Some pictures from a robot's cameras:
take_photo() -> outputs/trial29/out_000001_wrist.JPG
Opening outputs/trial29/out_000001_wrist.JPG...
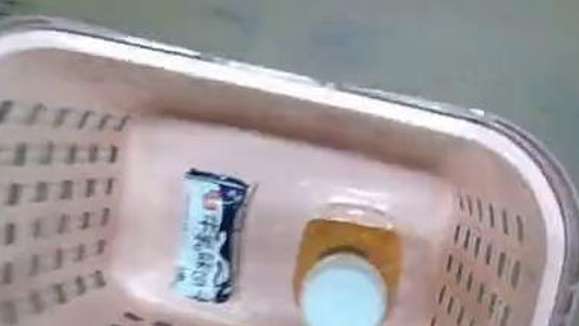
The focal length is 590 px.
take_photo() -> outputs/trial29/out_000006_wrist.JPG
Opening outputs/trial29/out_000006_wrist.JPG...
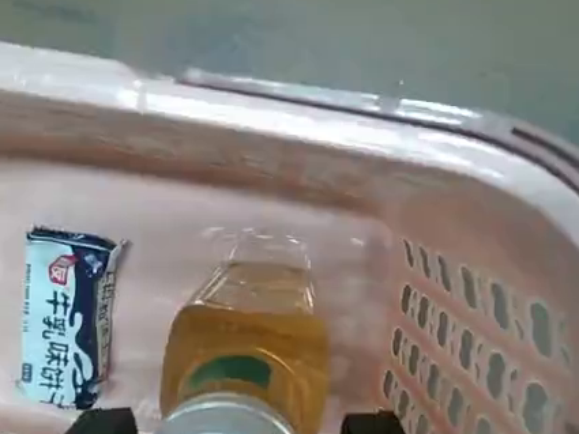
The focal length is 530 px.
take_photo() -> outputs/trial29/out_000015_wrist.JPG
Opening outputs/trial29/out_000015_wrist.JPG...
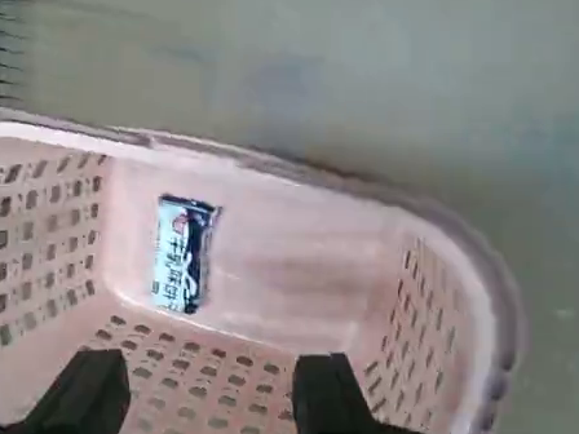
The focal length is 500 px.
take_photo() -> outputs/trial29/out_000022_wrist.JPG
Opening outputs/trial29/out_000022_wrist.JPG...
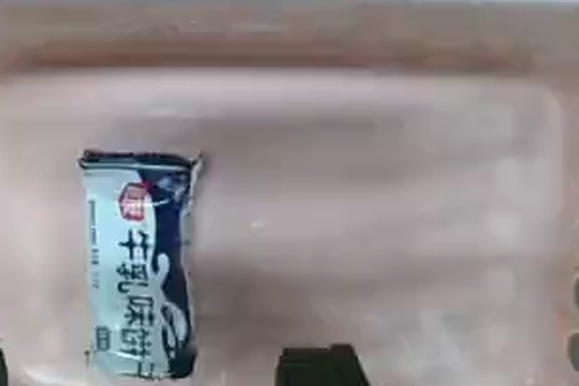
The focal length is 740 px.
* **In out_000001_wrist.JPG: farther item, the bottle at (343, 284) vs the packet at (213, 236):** The packet
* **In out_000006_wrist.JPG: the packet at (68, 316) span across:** 0.042 m
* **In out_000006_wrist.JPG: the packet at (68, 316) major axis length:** 0.088 m
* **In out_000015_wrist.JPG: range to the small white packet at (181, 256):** 0.384 m
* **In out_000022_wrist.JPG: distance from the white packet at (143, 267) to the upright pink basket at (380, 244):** 0.095 m
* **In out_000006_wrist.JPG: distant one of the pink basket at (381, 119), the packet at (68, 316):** The packet
